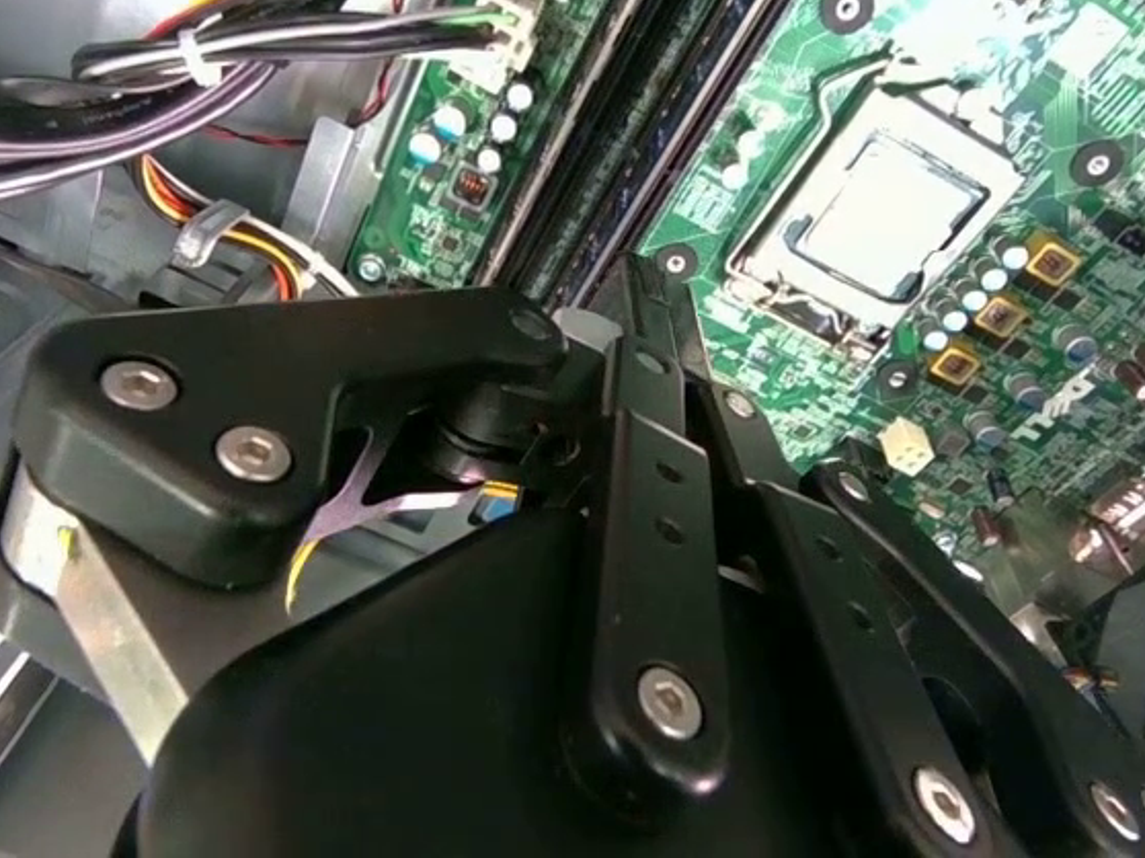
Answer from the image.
how wide would u say the processor socket at (873, 216) is
Give it in centimetres. about 6.5cm
